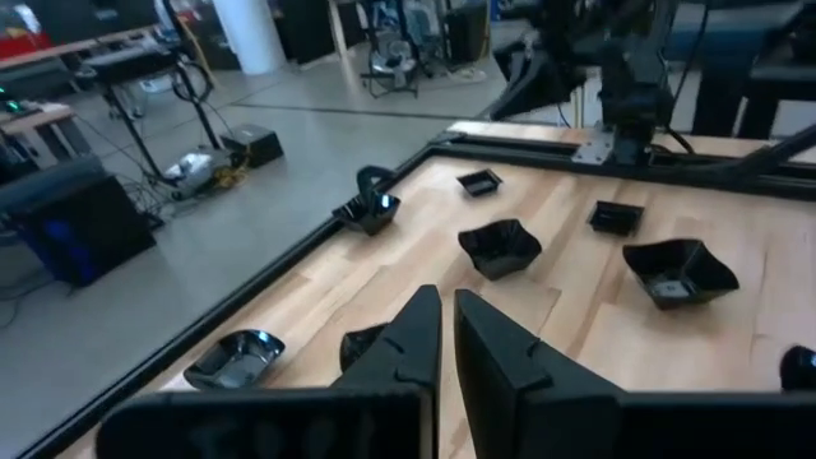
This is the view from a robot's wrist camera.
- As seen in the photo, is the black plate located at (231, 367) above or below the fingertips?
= Below
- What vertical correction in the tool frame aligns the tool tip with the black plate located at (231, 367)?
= 23.6 cm down
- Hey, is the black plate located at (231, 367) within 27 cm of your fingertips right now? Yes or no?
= No
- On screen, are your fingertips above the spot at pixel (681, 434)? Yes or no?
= Yes
